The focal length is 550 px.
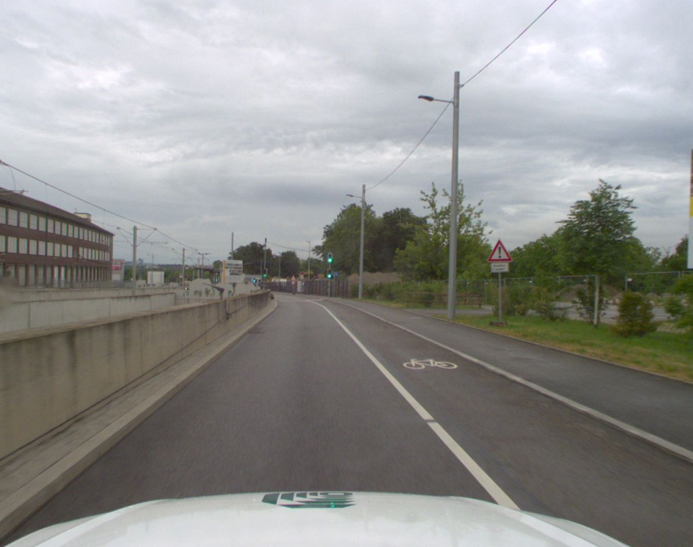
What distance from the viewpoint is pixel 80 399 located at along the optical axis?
5579 millimetres

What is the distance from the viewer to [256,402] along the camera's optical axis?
23.2ft

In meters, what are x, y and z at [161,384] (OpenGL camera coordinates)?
(-2.61, -1.53, -7.50)

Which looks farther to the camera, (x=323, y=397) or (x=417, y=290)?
(x=417, y=290)

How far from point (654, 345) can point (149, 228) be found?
49.0 m

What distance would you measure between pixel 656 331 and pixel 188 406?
15.0 m

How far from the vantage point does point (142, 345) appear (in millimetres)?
7774

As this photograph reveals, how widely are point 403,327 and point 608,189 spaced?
294 inches

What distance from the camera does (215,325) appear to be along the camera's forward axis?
14.2 m

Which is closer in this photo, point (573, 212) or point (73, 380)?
point (73, 380)

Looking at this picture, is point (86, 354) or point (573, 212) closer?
point (86, 354)

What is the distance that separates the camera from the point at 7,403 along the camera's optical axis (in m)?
4.14

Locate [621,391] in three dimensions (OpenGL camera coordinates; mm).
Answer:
(3623, -1557, -7718)

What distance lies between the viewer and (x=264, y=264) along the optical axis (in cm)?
5885

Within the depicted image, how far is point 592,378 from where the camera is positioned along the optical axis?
875 cm

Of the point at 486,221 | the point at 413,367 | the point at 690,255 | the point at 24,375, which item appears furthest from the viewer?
the point at 486,221

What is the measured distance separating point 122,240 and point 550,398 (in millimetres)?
52723

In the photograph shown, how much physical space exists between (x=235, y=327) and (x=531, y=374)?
1080cm

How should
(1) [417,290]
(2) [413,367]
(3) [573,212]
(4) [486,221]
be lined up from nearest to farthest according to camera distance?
(2) [413,367]
(3) [573,212]
(1) [417,290]
(4) [486,221]

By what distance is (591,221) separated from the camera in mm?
17640

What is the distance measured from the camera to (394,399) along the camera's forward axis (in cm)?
732

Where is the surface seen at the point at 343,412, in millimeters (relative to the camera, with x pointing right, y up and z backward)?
(-64, -1623, -6510)

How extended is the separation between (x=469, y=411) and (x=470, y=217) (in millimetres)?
53749
